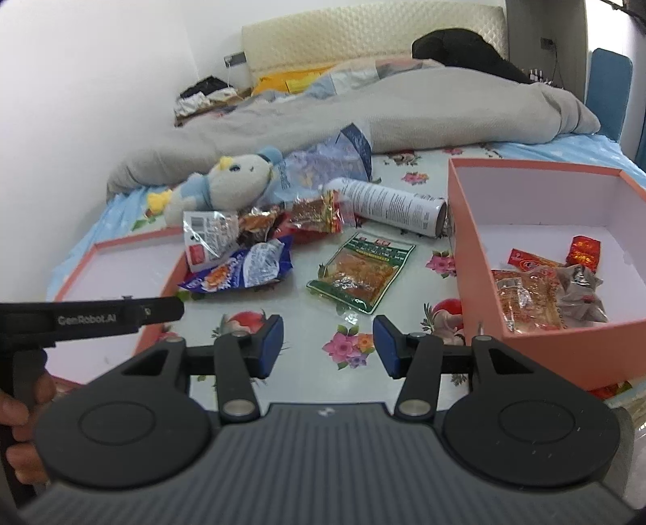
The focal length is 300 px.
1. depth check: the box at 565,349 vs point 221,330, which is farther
point 221,330
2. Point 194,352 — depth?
about 8.3 cm
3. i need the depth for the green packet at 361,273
about 40.0 cm
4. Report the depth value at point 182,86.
about 172.7 cm
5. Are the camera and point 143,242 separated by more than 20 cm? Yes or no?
yes
